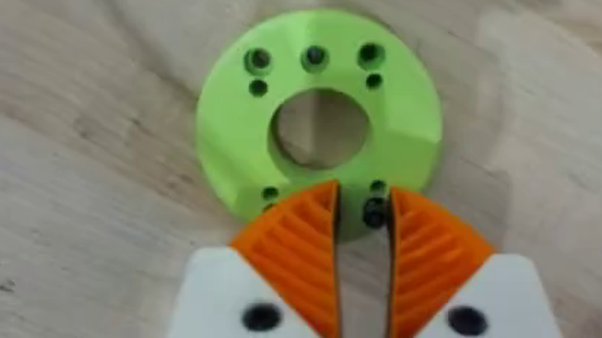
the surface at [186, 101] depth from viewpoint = 0.204 meters.
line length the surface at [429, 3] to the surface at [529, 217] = 0.099 meters.
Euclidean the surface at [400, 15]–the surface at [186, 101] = 0.085 meters.
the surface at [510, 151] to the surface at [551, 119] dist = 0.020 meters.
